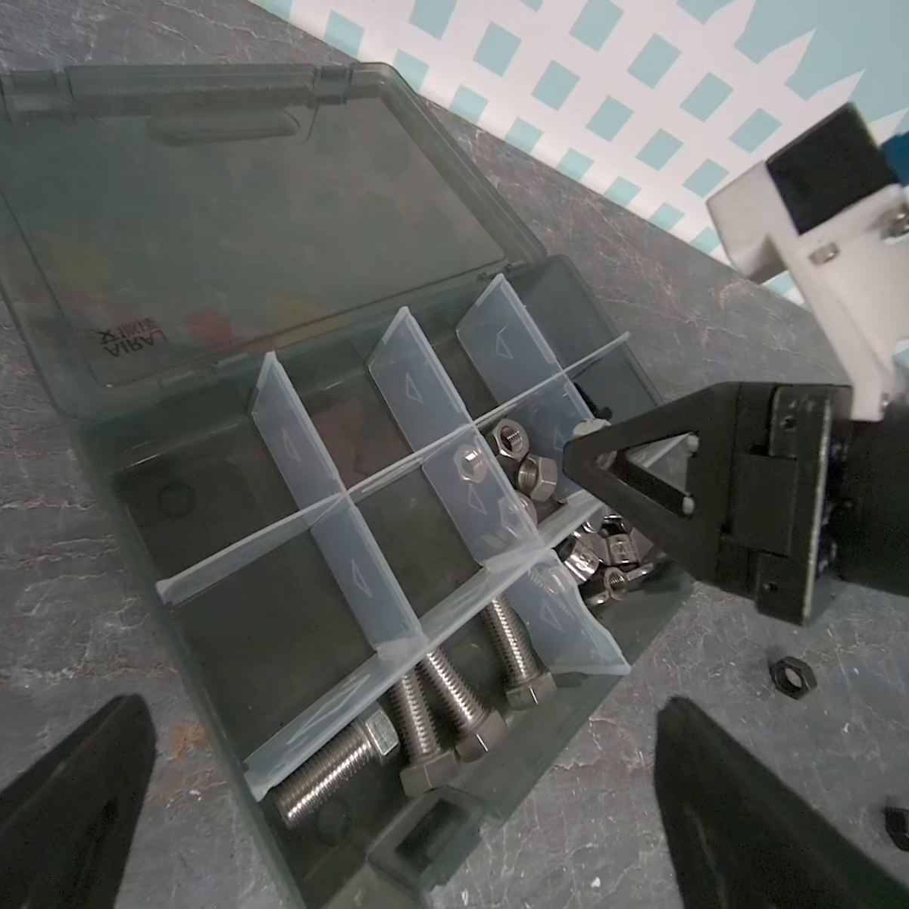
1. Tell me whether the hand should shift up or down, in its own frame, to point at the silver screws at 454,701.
down
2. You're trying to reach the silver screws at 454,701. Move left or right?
right
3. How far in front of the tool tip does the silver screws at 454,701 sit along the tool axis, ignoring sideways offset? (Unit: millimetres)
92 millimetres
